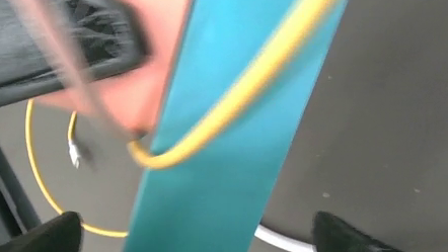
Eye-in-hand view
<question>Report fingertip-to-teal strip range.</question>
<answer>Roughly 2.1 inches.</answer>
